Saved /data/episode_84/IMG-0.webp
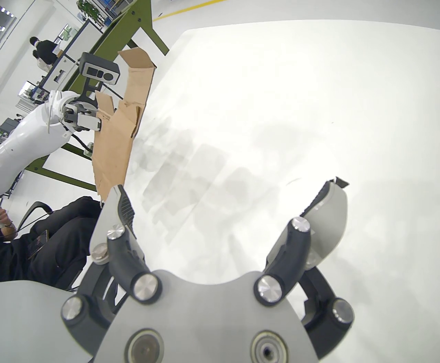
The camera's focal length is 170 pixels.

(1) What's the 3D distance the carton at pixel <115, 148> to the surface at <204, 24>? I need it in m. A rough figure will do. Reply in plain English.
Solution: Roughly 2.69 m in a straight line.
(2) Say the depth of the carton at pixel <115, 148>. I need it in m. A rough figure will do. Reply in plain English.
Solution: The camera is 0.24 m from the carton at pixel <115, 148>.
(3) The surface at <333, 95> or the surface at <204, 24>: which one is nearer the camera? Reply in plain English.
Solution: The surface at <333, 95>, it seems.
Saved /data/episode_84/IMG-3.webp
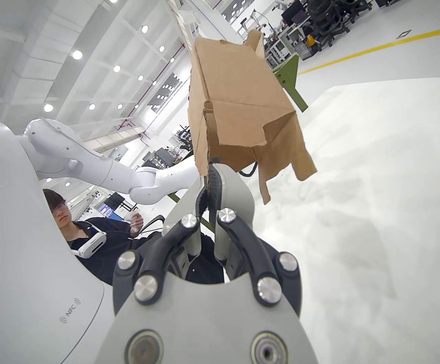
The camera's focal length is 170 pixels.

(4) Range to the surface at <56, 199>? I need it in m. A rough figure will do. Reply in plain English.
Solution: The camera is 0.80 m from the surface at <56, 199>.
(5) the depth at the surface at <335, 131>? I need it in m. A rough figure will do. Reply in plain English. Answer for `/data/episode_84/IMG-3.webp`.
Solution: Depth: 0.39 m.
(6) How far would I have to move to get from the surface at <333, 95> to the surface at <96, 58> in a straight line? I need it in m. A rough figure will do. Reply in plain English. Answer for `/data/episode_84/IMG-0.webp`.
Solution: roughly 0.43 m
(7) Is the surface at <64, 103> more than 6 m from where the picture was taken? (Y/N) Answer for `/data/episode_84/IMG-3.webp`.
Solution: N
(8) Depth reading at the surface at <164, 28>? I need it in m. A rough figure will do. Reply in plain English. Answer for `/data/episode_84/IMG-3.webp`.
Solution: About 4.91 m.
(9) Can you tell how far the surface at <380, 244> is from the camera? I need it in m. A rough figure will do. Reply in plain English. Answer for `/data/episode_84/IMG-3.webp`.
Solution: Depth: 0.19 m.
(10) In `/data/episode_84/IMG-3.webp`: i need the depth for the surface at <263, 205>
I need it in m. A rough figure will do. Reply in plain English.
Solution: Roughly 0.44 m.
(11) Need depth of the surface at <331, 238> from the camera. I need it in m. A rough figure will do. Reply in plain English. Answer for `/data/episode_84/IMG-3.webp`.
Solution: About 0.25 m from the camera.
